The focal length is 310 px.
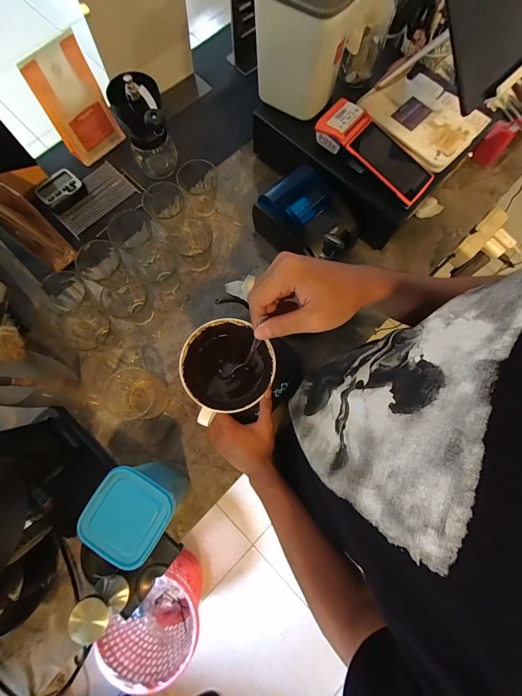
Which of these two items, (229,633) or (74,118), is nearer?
(74,118)

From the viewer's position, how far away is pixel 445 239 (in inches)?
25.76

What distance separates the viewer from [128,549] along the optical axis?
1.232ft

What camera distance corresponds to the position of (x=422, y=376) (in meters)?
0.231

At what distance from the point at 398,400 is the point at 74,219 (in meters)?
0.652

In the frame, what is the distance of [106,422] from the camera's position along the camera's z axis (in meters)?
0.560

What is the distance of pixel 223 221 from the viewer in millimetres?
656

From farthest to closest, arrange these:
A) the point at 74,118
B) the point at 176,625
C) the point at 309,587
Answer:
1. the point at 176,625
2. the point at 74,118
3. the point at 309,587

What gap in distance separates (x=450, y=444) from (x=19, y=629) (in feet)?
2.240

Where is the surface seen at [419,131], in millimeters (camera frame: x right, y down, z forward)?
(298, -405, 576)

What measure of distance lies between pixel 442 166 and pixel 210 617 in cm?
169.9

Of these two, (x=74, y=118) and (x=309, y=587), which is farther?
(x=74, y=118)

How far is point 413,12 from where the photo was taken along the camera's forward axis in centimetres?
62.2

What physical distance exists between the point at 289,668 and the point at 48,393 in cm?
151.4

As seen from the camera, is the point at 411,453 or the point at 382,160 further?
the point at 382,160

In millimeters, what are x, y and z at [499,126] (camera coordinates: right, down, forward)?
(490, -453, 631)

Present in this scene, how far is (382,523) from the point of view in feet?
0.651

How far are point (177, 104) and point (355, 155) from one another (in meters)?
0.506

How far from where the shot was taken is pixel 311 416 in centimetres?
37.9

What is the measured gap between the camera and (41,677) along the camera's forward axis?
0.467 meters

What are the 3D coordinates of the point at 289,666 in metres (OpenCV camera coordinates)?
(0.115, 1.296, 1.254)

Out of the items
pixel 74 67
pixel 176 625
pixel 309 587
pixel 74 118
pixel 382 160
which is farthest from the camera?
pixel 176 625

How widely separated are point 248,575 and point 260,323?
1.435m
